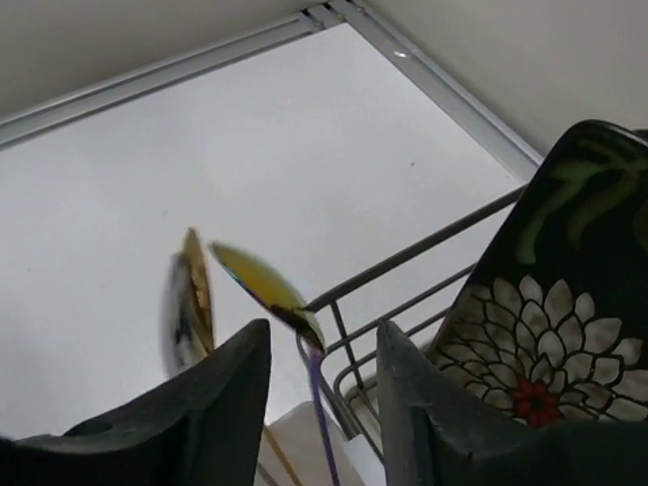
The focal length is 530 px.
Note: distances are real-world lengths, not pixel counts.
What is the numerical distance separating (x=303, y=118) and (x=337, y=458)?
0.380m

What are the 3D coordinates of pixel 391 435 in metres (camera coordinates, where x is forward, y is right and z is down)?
(0.103, 0.013, 0.038)

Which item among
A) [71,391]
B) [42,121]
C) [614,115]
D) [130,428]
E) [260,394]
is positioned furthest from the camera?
[42,121]

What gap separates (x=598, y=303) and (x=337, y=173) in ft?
0.995

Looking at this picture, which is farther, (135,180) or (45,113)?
(45,113)

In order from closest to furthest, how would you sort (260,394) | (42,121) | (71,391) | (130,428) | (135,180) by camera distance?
(130,428)
(260,394)
(71,391)
(135,180)
(42,121)

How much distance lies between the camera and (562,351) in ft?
0.752

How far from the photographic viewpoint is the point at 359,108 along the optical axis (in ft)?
1.743

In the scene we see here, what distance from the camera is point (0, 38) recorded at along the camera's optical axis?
21.15 inches

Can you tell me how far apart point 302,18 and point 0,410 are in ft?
1.713

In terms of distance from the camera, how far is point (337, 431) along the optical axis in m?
0.204

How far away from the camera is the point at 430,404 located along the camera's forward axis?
8.5 cm

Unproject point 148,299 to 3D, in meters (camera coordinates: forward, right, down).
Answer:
(0.410, -0.135, 0.044)

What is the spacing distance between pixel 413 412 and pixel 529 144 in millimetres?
488

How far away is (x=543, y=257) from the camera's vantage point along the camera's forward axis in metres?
0.217

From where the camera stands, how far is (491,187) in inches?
18.29

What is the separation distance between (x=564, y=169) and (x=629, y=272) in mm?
45

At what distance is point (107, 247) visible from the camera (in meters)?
0.441

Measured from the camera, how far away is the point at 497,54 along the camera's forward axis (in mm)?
507

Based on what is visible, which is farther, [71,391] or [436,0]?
[436,0]

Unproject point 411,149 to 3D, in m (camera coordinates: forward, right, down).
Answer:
(0.496, 0.082, -0.087)

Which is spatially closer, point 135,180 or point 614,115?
point 614,115

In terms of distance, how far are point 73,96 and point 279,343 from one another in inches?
14.82
